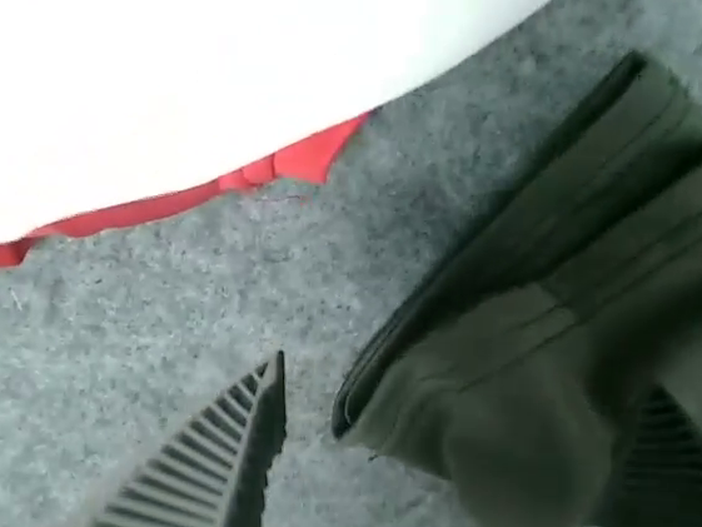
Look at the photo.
Q1. Which sits further from the lens, the point at (337, 257) or the point at (222, 424)?
A1. The point at (337, 257)

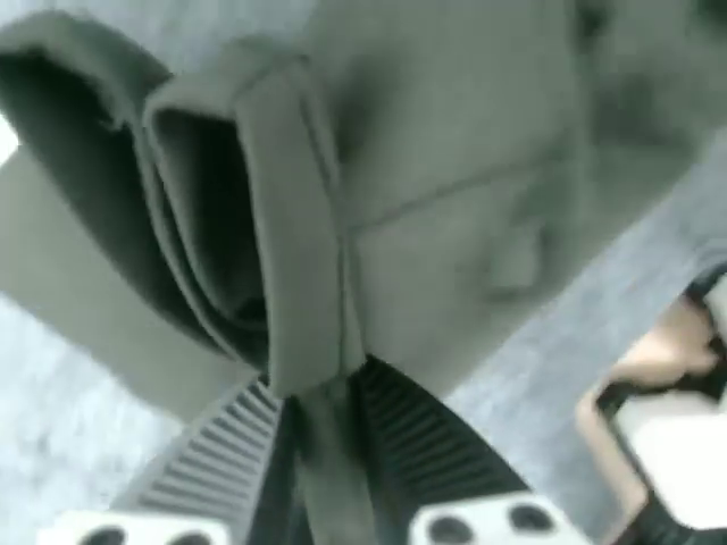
Q2. Which sits further from the lens, the point at (568, 475) or the point at (375, 375)?
A2. The point at (568, 475)

